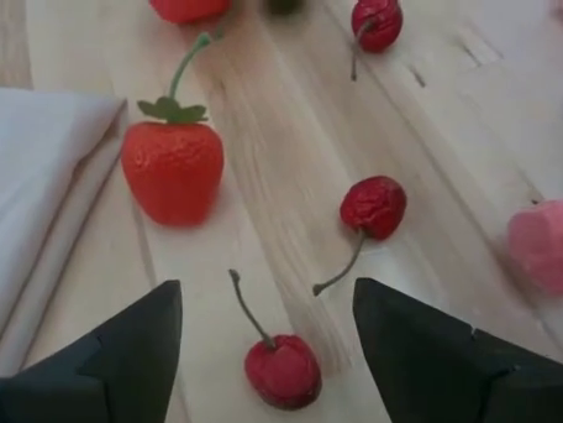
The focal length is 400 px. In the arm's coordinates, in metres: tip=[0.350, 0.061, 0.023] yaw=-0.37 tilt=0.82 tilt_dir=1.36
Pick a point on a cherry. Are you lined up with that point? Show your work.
Cherry: at (282, 369)
Where the gripper would land if lowered straight down: (278, 321)
Error right in the image ≈ 0.001 m
Error up in the image ≈ -0.018 m
Image right, in the arm's axes = (cos(yaw), sin(yaw)) = (cos(-0.37), sin(-0.37)) = (0.932, -0.362)
Image up, in the arm's axes = (-sin(yaw), cos(yaw)) = (0.362, 0.932)
Move = error right · image right + error up · image up = 0.001 · (0.932, -0.362) + (-0.018) · (0.362, 0.932) = (-0.006, -0.017) m
New position = tip + move = (0.350, 0.061) + (-0.006, -0.017) = (0.344, 0.044) m
Length of the move = √((-0.006)² + (-0.017)²) = 0.018 m
Lined up (within 0.02 m)? 0.018 < 0.02, so yes
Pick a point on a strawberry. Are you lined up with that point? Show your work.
Strawberry: at (173, 167)
Where the gripper would land if lowered straight down: (278, 321)
Error right in the image ≈ -0.034 m
Error up in the image ≈ 0.048 m
Image right, in the arm's axes = (cos(yaw), sin(yaw)) = (cos(-0.37), sin(-0.37)) = (0.932, -0.362)
Image up, in the arm's axes = (-sin(yaw), cos(yaw)) = (0.362, 0.932)
Move = error right · image right + error up · image up = -0.034 · (0.932, -0.362) + 0.048 · (0.362, 0.932) = (-0.014, 0.057) m
New position = tip + move = (0.350, 0.061) + (-0.014, 0.057) = (0.336, 0.118) m
Length of the move = √((-0.014)² + 0.057²) = 0.059 m
Lined up (within 0.02 m)? 0.059 ≥ 0.02, so no
